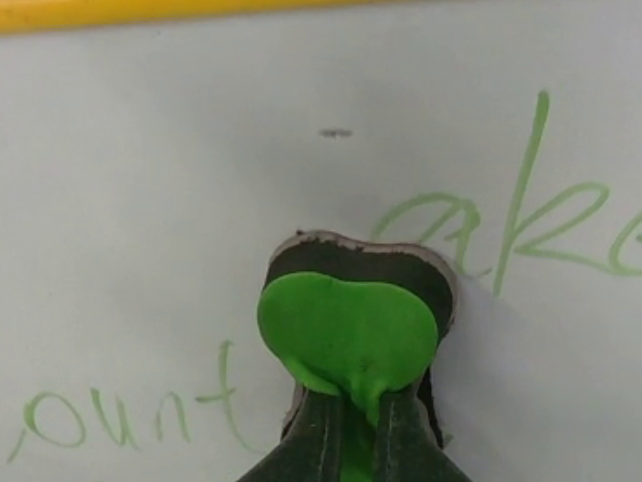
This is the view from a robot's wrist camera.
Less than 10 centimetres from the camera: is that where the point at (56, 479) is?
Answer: no
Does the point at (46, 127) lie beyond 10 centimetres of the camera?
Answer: yes
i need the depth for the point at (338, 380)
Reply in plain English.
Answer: The camera is separated from the point at (338, 380) by 13.2 centimetres.
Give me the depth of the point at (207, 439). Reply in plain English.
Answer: The z-distance from the camera to the point at (207, 439) is 19.3 centimetres.
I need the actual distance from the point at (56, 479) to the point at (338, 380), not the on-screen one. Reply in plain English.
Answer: The direct distance between the point at (56, 479) and the point at (338, 380) works out to 13.8 centimetres.
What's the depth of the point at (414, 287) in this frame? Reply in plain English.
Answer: Relative to the camera, the point at (414, 287) sits at a depth of 12.5 centimetres.
